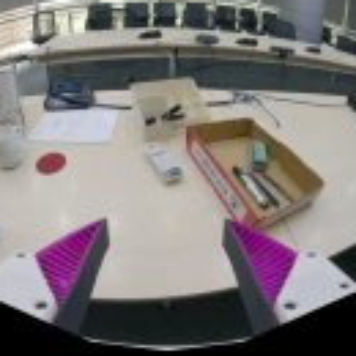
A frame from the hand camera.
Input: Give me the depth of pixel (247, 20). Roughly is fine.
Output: About 4.72 meters.
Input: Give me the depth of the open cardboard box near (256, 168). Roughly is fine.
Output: About 0.63 meters.
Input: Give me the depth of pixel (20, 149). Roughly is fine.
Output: About 0.57 meters.
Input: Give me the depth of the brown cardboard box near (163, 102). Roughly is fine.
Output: About 0.76 meters.
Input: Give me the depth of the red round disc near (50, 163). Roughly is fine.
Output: About 0.60 meters.
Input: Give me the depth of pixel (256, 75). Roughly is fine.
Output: About 3.11 meters.
